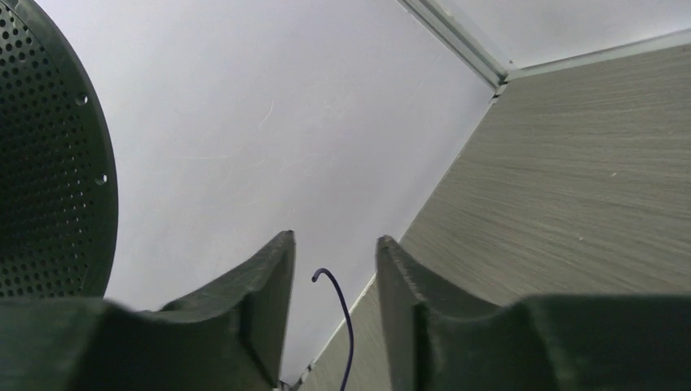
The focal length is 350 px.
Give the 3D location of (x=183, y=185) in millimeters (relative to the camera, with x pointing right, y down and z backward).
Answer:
(-264, -24, -589)

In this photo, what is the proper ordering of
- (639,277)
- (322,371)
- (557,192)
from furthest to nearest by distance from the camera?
(322,371)
(557,192)
(639,277)

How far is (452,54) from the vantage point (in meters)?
0.65

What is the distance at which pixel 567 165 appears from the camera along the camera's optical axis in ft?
1.28

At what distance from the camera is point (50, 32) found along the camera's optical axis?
12.4 centimetres

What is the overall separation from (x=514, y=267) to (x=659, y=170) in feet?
0.50

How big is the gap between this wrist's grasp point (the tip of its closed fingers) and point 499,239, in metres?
0.33

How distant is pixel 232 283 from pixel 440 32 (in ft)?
2.15

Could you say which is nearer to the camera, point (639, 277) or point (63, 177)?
point (63, 177)

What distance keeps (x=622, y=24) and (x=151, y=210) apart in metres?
0.71

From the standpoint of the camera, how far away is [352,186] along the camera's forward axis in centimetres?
65.6

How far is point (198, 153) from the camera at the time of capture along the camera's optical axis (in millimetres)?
585

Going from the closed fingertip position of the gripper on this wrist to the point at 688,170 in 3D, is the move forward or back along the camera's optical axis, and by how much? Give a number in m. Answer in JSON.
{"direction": "forward", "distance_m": 0.135}

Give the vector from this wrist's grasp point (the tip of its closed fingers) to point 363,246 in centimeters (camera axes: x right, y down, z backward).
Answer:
(4.5, 7.2, -53.5)

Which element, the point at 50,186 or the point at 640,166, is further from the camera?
the point at 640,166

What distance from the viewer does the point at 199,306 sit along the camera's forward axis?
7.2cm

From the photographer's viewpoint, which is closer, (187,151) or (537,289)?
(537,289)

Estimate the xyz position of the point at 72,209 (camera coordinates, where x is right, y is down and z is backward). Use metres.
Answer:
(-0.100, 0.004, -0.130)

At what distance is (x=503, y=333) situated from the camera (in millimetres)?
40

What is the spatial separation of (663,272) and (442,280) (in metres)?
0.27

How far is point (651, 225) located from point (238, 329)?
34.9cm

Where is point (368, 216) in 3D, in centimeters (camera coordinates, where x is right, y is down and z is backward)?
(5.2, 3.1, -67.4)

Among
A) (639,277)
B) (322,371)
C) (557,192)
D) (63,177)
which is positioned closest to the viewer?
(63,177)

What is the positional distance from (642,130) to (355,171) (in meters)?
0.41

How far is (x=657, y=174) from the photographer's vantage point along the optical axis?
0.996 ft

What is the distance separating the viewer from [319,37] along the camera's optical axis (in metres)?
0.59

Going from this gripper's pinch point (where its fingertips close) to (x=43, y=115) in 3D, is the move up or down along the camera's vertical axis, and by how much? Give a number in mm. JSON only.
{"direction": "up", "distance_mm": 49}
